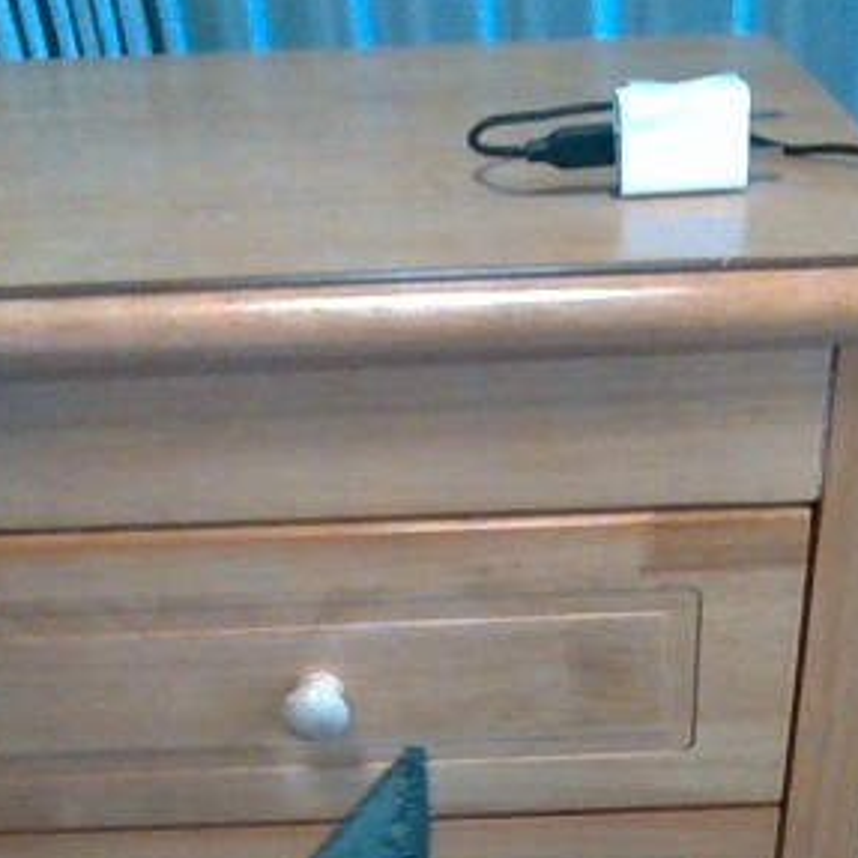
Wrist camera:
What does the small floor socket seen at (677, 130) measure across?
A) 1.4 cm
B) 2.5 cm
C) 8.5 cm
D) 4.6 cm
D) 4.6 cm
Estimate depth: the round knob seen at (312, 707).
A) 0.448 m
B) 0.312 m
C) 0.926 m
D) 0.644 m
A) 0.448 m
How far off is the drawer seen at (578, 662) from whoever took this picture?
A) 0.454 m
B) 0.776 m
A) 0.454 m
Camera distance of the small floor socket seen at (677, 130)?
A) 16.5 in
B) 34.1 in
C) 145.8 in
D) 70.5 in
A) 16.5 in
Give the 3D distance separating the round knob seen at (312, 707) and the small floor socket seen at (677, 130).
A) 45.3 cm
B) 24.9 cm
B) 24.9 cm
